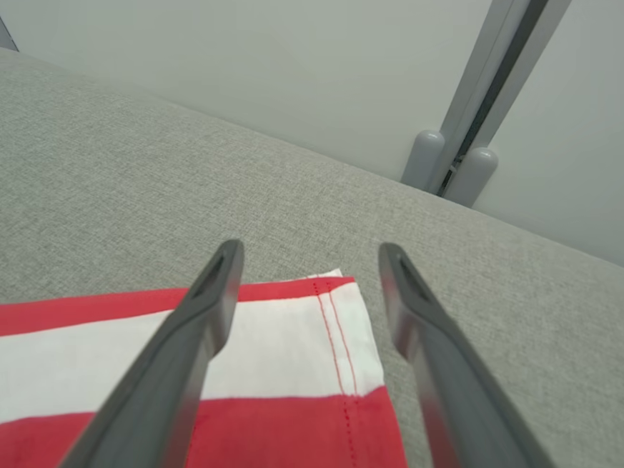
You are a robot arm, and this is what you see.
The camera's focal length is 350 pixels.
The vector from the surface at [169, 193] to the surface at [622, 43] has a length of 38.4 cm.
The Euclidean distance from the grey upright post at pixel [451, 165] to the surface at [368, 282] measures 32.0 cm.
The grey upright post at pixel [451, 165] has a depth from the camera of 43.5 cm.
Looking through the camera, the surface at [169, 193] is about 19.8 cm away.
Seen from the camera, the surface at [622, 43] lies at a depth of 28.2 cm.
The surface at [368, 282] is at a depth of 17.3 cm.
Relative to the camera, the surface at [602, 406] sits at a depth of 14.3 cm.
